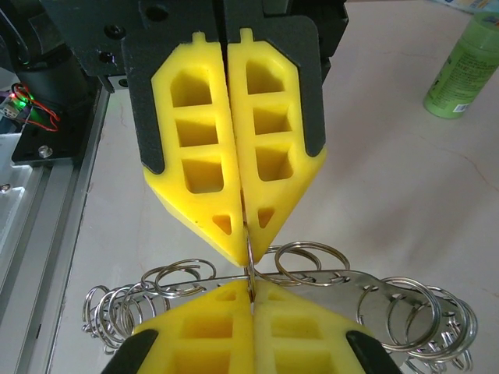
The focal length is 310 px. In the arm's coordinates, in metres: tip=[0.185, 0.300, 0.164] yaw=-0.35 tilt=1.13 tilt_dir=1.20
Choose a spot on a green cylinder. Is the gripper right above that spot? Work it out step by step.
Green cylinder: pixel (472, 62)
Going straight down, the gripper lands at: (252, 296)
Gap right in the picture: about 0.237 m
Gap up in the picture: about 0.273 m
Picture right, in the arm's axes = (cos(yaw), sin(yaw)) = (cos(-0.35), sin(-0.35)) = (0.939, -0.343)
Picture up, in the arm's axes = (-sin(yaw), cos(yaw)) = (0.343, 0.939)
Move = gap right * picture right + gap up * picture up = 0.237 * (0.939, -0.343) + 0.273 * (0.343, 0.939) = (0.316, 0.175) m
New position = tip + move = (0.185, 0.300) + (0.316, 0.175) = (0.501, 0.475) m
Length of the move = sqrt(0.316^2 + 0.175^2) = 0.361 m
Lined up (within 0.02 m)? 0.361 >= 0.02, so no
